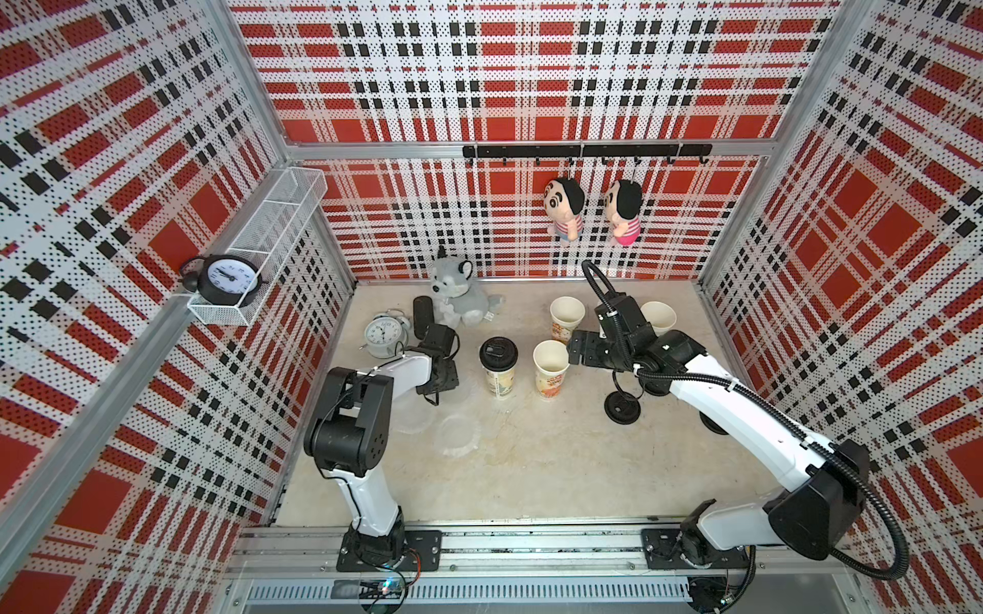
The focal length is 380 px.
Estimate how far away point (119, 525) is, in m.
0.538
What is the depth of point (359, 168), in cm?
96.7
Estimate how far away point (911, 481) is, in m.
0.636
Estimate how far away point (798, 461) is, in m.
0.419
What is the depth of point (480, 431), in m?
0.915
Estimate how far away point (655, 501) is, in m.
0.821
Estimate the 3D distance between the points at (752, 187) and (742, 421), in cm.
79.1
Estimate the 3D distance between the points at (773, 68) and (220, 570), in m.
1.513
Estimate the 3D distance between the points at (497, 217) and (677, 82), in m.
0.545
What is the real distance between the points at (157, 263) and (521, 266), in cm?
90.4
